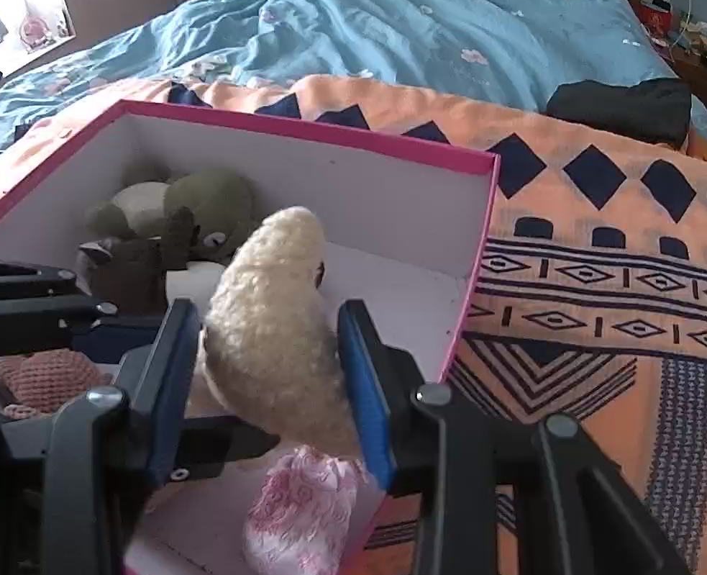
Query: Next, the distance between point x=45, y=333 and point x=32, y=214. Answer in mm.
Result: 192 mm.
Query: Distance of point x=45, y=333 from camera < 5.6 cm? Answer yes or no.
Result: No.
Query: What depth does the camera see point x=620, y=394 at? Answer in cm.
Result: 24.0 cm.
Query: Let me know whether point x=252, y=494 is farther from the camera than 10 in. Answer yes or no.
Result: No.
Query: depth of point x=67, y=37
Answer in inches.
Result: 68.1 in.
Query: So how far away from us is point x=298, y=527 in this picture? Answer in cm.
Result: 18.1 cm.
